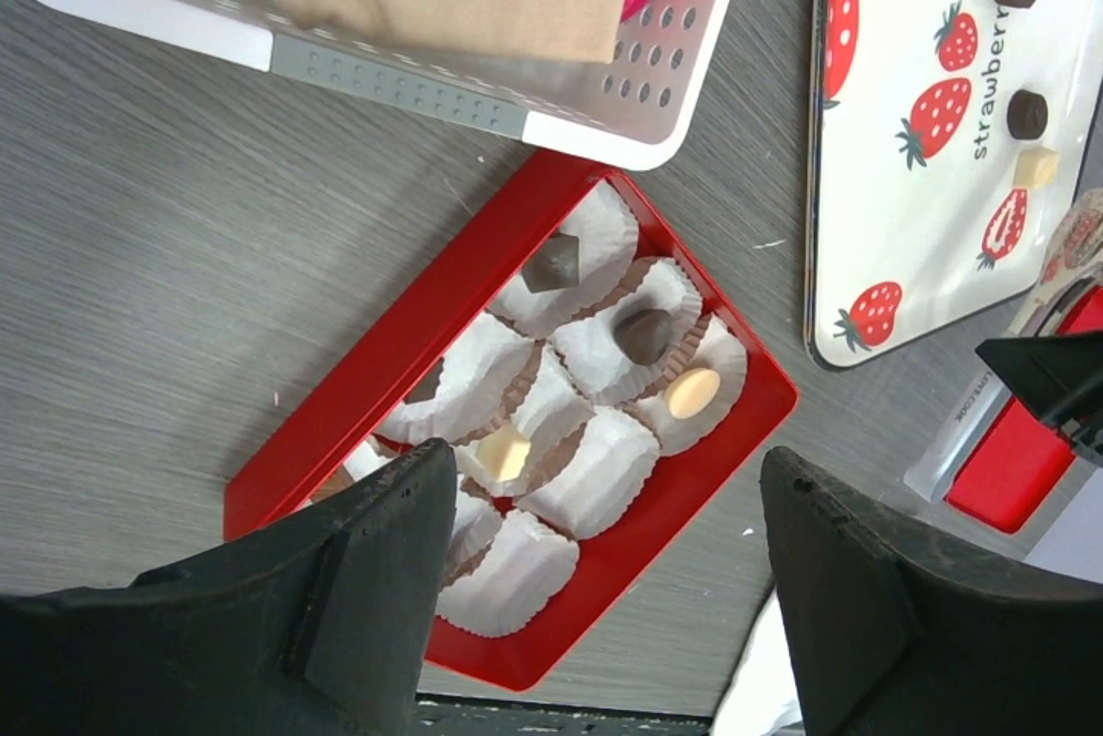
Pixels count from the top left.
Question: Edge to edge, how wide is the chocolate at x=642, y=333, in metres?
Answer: 0.03 m

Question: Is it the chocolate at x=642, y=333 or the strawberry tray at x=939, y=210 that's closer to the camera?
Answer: the chocolate

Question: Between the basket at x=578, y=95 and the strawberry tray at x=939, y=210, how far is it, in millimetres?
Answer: 297 mm

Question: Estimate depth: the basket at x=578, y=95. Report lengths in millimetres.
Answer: 299 mm

